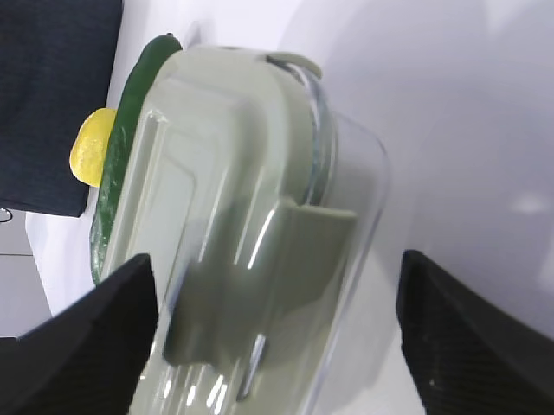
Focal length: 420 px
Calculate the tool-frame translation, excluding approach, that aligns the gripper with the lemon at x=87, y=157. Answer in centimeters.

13.6 to the left, 3.6 down

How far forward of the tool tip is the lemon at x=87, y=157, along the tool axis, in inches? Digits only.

8.1

